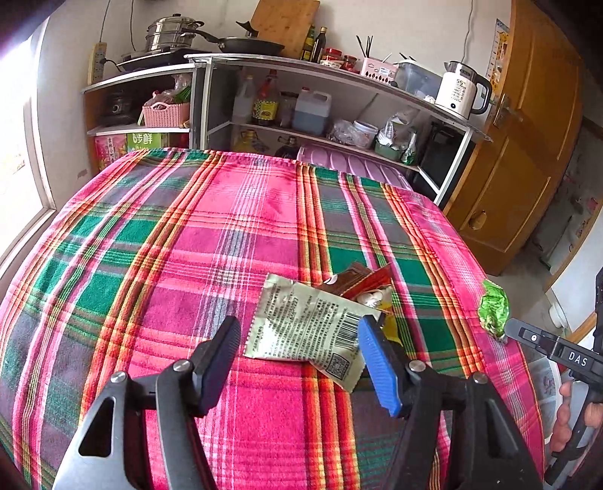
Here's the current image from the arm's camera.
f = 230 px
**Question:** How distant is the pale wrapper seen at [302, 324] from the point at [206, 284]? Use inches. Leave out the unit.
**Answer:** 3.1

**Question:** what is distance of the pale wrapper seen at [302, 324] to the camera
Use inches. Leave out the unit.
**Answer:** 5.8

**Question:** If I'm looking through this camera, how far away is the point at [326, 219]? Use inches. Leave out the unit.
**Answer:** 10.3

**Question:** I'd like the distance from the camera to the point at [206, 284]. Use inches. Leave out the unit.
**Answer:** 6.5

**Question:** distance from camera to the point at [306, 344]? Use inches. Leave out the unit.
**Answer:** 5.4

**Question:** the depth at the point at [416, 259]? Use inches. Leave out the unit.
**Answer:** 9.5

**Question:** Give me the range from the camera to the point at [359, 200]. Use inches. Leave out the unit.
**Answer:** 12.2

